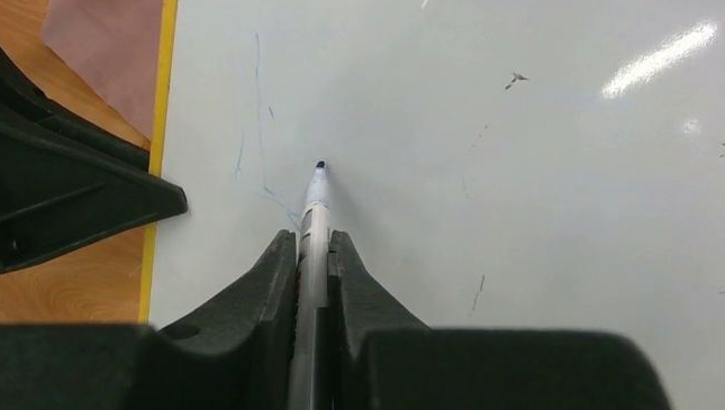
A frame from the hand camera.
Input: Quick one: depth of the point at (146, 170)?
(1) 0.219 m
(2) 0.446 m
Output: 1
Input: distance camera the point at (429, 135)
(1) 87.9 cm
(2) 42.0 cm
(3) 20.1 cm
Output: 3
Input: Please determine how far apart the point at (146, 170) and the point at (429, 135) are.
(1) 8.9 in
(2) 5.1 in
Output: 2
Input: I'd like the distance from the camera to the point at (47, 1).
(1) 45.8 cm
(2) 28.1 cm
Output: 1
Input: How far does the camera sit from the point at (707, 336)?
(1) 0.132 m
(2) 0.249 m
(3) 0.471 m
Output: 2
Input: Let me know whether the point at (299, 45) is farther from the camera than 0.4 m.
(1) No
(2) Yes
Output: 1
